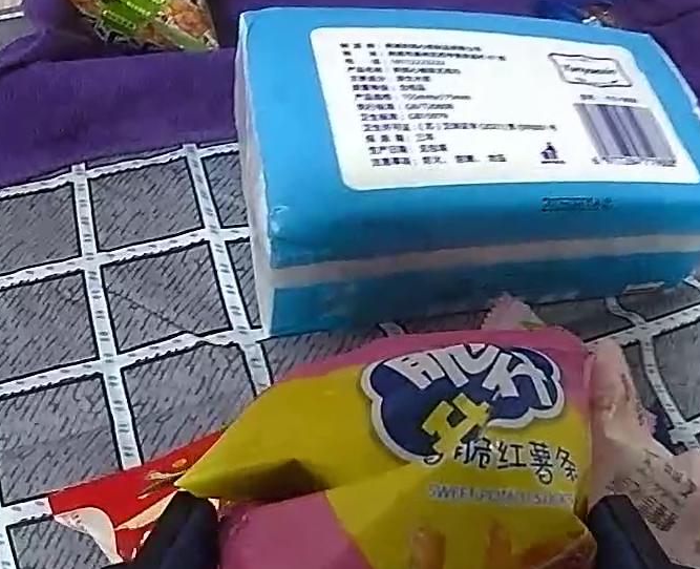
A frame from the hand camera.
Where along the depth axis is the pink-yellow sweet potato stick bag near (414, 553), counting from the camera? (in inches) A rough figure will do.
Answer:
approximately 4 inches
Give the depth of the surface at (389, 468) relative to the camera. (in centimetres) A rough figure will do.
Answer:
approximately 10 centimetres
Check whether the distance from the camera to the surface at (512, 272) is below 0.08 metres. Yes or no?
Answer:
no
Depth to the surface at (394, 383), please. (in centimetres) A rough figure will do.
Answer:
approximately 11 centimetres
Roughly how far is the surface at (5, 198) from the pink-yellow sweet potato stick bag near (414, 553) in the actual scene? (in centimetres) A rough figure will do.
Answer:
approximately 19 centimetres
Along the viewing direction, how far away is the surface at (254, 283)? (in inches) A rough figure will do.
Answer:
approximately 8 inches
